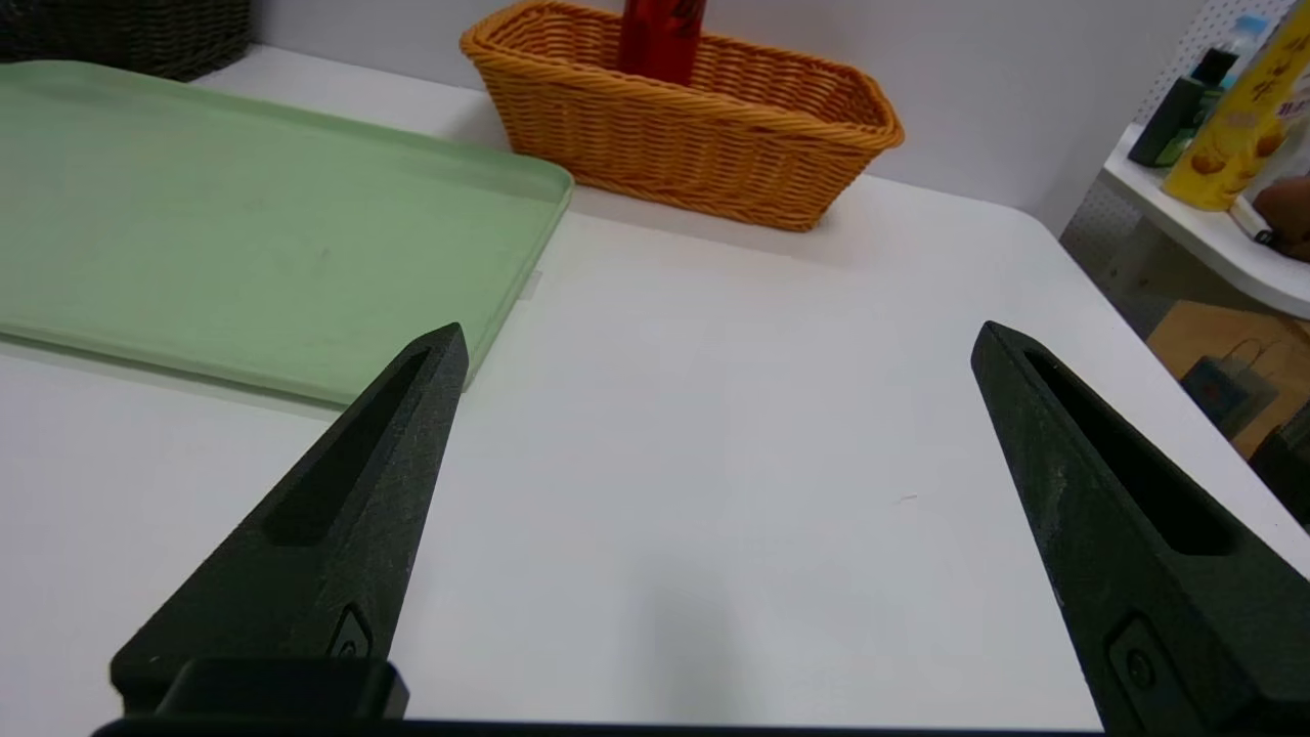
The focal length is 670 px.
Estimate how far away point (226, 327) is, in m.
0.292
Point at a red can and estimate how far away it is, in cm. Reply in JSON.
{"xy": [657, 32], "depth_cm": 45.1}
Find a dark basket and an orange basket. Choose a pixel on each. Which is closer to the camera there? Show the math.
Dark basket: at (175, 39), depth ≈ 47.4 cm
Orange basket: at (743, 146), depth ≈ 42.5 cm
Comparison: 42.5 < 47.4
Closer: orange basket
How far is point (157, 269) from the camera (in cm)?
31.6
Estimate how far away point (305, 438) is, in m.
0.253
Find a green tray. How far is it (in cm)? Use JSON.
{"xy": [248, 236], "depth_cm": 34.9}
